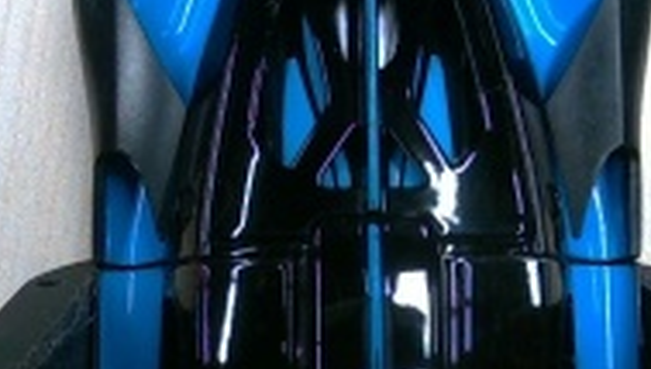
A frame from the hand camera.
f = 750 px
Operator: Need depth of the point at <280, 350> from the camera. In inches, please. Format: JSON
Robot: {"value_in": 2.7}
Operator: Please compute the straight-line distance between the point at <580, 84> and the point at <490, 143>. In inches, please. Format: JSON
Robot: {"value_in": 0.4}
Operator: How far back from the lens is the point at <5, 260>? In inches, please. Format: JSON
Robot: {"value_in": 4.2}
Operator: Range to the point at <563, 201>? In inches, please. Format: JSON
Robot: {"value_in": 2.9}
